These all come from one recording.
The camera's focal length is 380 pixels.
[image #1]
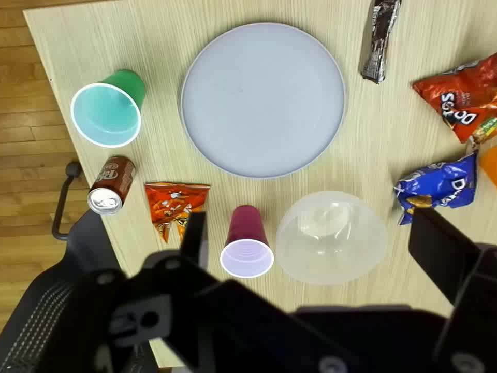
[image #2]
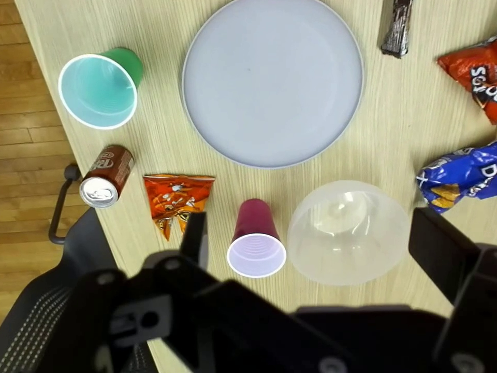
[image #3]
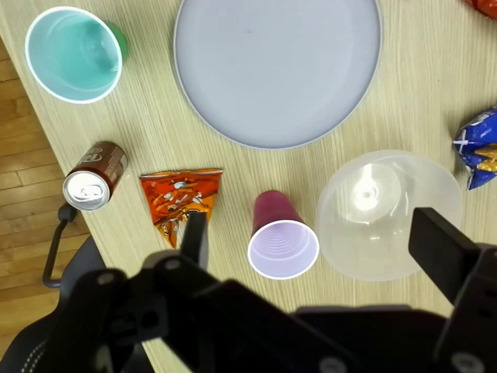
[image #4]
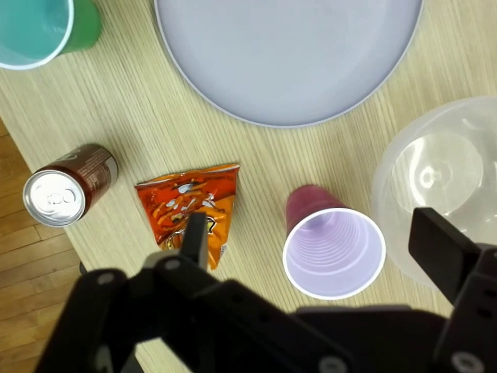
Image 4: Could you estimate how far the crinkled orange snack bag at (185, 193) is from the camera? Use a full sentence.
The distance from the camera to the crinkled orange snack bag at (185, 193) is 41.4 cm.
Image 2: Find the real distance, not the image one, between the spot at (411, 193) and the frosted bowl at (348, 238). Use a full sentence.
The segment joining the spot at (411, 193) and the frosted bowl at (348, 238) has a length of 13.7 cm.
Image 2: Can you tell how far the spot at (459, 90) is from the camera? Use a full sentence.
The distance between the lens and the spot at (459, 90) is 57.9 cm.
